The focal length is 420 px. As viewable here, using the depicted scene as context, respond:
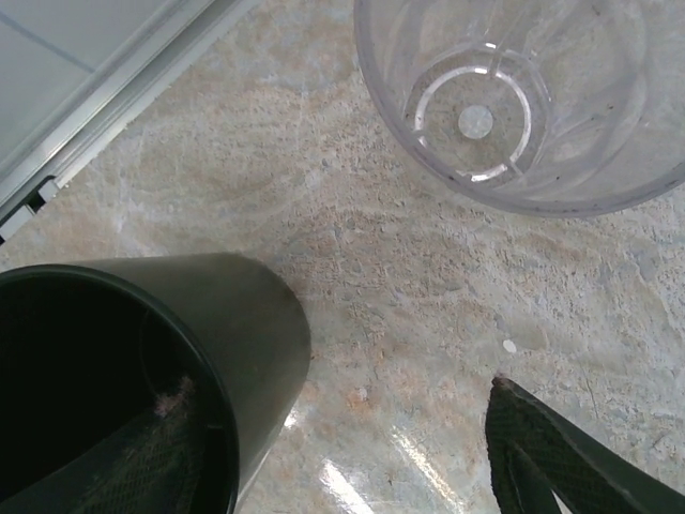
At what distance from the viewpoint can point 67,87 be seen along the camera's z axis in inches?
8.50

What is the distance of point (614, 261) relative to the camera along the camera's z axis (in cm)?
16.8

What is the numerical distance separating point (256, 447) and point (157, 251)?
119mm

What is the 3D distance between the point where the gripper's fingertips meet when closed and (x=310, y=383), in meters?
0.089

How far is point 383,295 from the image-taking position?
0.177 metres

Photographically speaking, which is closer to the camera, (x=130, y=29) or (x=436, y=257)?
(x=436, y=257)

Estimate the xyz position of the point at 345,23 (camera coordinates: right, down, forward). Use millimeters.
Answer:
(2, -98, 174)

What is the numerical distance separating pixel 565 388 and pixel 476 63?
0.453ft

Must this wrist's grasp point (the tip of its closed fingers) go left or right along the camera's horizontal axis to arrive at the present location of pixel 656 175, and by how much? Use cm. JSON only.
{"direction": "right", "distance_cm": 6.3}

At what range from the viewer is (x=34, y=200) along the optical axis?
0.648 ft

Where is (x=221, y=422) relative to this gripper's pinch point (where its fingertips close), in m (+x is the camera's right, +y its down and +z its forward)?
(-0.025, 0.000, -0.012)

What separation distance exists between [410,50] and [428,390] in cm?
14.1

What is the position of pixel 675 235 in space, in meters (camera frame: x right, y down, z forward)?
(0.134, -0.010, 0.166)

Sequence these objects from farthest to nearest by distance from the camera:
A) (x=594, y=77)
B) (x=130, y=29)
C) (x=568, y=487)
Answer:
1. (x=130, y=29)
2. (x=594, y=77)
3. (x=568, y=487)

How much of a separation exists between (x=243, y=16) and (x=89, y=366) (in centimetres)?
15.2

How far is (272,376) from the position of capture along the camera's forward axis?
0.117m

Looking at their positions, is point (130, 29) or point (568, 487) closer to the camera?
point (568, 487)

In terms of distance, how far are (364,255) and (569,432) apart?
116 mm

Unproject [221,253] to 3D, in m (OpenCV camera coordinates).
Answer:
(-0.051, -0.002, 0.177)

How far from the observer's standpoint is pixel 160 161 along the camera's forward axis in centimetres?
18.3

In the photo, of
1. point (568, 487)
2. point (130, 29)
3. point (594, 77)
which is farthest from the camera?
point (130, 29)

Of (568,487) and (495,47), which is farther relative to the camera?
(495,47)

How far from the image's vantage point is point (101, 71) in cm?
22.0

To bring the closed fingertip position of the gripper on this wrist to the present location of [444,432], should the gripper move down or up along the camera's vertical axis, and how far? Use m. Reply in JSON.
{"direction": "down", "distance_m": 0.040}

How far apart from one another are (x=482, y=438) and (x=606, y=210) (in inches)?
4.96

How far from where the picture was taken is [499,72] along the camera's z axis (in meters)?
0.169

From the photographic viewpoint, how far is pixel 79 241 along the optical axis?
188 millimetres
